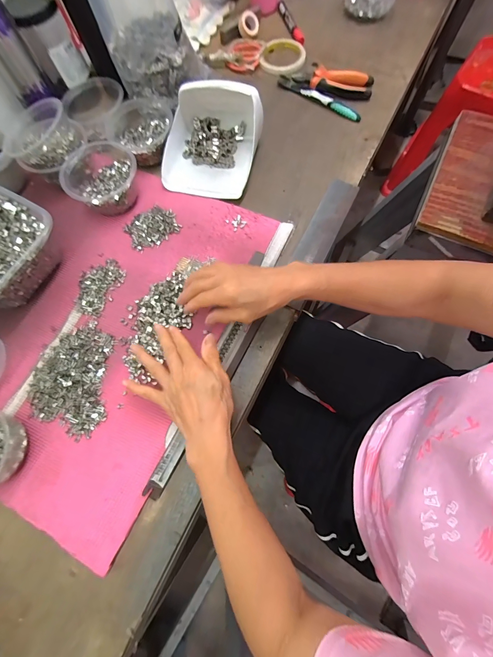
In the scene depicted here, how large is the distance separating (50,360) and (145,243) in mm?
222

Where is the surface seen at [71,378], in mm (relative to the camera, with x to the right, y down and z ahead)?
(-241, 69, 407)

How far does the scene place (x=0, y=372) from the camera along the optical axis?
1.363 feet

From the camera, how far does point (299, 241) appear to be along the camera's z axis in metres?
0.47

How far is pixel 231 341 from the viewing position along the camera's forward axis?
16.16 inches

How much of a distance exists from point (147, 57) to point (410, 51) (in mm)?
515

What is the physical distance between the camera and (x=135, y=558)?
0.35 metres

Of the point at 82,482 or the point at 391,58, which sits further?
the point at 391,58

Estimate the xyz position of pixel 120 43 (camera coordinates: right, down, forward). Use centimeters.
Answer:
(-21.3, -48.2, 50.1)

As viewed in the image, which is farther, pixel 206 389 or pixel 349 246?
pixel 349 246

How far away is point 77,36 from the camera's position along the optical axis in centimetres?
52.3

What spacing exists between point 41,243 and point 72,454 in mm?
291

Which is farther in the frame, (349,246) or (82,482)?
(349,246)

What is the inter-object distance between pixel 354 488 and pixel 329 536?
0.373 feet

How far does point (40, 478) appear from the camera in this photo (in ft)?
1.22

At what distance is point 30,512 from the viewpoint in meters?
0.36

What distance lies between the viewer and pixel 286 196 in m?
0.51

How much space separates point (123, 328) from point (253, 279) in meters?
0.21

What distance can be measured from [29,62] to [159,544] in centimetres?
75.9

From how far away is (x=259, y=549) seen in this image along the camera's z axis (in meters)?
0.28

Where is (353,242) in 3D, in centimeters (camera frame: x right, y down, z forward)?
(38.5, -31.0, 106.6)

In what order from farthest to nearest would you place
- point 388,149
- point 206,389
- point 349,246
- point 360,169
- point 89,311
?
point 388,149, point 349,246, point 360,169, point 89,311, point 206,389

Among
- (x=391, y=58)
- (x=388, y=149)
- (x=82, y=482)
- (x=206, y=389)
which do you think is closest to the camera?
(x=206, y=389)
